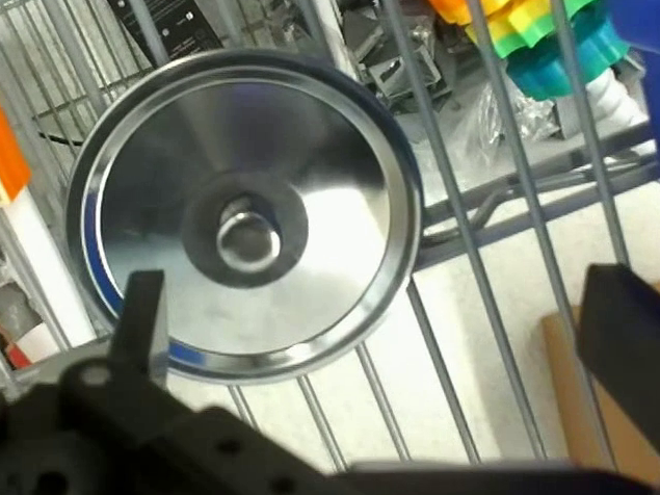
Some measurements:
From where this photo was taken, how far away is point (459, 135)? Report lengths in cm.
Roughly 69.1 centimetres.

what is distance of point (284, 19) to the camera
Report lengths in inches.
Roughly 26.8 inches.

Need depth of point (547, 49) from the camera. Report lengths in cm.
Roughly 58.3 centimetres.

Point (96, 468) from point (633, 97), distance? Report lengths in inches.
Roughly 23.9 inches.

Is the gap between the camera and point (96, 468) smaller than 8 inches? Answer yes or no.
Yes.

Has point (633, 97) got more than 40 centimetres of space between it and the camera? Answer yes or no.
Yes.

